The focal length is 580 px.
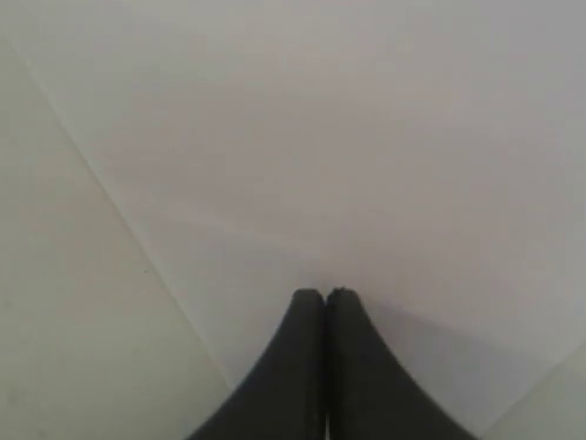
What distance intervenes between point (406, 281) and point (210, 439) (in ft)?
0.28

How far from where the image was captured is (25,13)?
166mm

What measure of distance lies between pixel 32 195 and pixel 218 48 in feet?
0.21

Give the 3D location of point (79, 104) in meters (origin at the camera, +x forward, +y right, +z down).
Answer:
(0.155, -0.057, -0.031)

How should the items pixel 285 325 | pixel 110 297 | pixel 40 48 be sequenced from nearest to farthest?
pixel 285 325 → pixel 110 297 → pixel 40 48

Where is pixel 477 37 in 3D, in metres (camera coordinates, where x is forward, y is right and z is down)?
(0.177, 0.058, -0.058)

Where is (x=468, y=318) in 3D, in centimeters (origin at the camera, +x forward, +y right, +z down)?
(14.4, 4.3, 2.4)

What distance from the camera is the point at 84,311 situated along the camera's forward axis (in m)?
0.13

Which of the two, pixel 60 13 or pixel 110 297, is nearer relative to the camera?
pixel 110 297

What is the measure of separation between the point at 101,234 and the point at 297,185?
0.161 feet

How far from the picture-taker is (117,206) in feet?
0.47

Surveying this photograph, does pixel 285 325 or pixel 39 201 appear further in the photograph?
pixel 39 201

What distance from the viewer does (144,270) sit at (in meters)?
0.14

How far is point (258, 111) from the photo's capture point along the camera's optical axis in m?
0.16

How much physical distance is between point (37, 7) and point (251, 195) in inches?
3.33

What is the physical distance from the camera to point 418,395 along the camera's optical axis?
0.08 metres

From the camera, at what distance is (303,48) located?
0.17 m

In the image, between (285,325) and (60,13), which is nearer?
(285,325)

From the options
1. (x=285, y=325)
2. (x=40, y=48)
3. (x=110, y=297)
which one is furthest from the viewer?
(x=40, y=48)

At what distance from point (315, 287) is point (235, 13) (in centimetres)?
8.6

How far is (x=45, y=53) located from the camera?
0.528 feet

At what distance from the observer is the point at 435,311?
0.472ft

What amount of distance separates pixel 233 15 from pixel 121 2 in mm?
32
